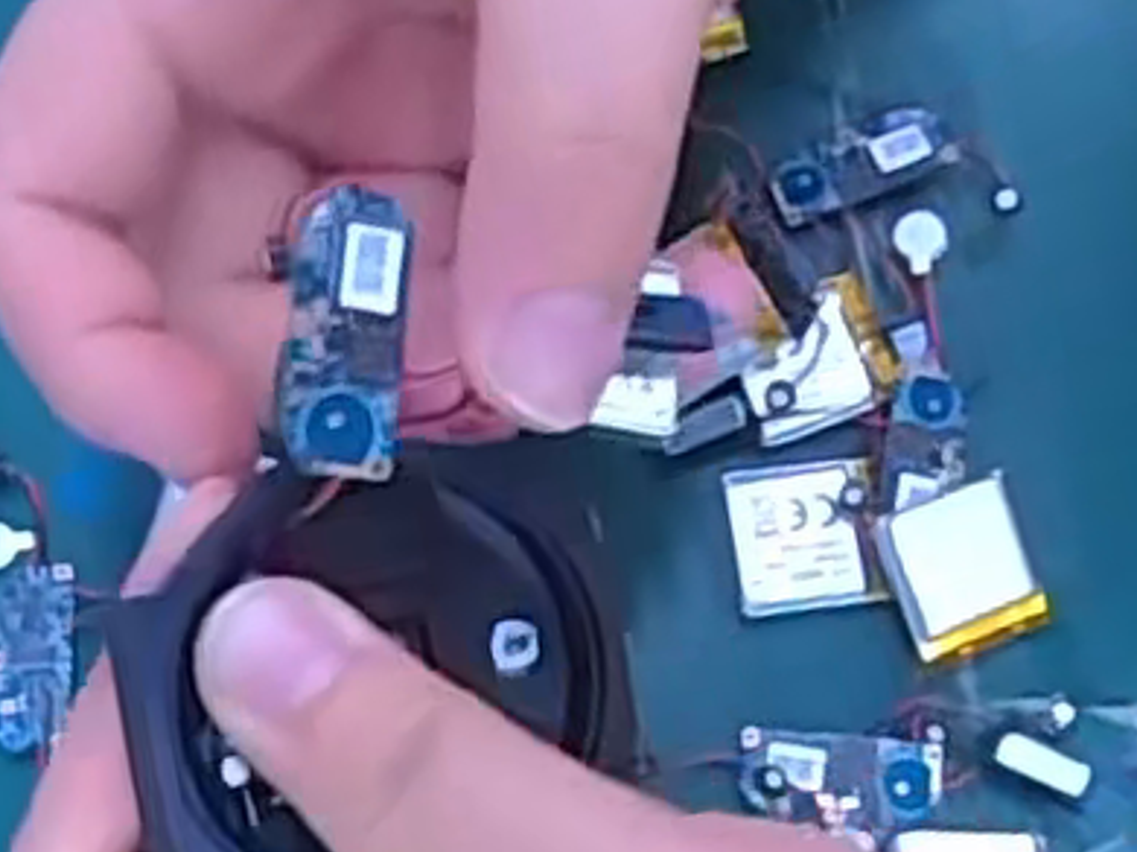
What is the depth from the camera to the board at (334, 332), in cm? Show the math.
Opposite edges: (352, 183), (333, 478)
True span across the line of sight ≈ 2.9 cm
Span in pixels = √((352 - 333)² + (478 - 183)²) = 296 px
Focal length ≈ 1800 px
Distance = focal length · true span / span in pixels = 1800 · 2.9 / 296 = 17.6 cm
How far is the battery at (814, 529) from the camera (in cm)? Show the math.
Opposite edges: (792, 464), (815, 612)
True span across the line of sight ≈ 2.2 cm
Span in pixels = √((815 - 792)² + (612 - 464)²) = 150 px
Distance = focal length · true span / span in pixels = 1800 · 2.2 / 150 = 26.4 cm
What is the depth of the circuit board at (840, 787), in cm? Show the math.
Opposite edges: (737, 782), (942, 796)
True span across the line of sight ≈ 2.9 cm
Span in pixels = √((942 - 737)² + (796 - 782)²) = 205 px
Distance = focal length · true span / span in pixels = 1800 · 2.9 / 205 = 25.5 cm
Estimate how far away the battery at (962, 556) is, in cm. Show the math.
Opposite edges: (930, 498), (986, 648)
True span across the line of sight ≈ 2.3 cm
Span in pixels = √((986 - 930)² + (648 - 498)²) = 160 px
Distance = focal length · true span / span in pixels = 1800 · 2.3 / 160 = 25.9 cm
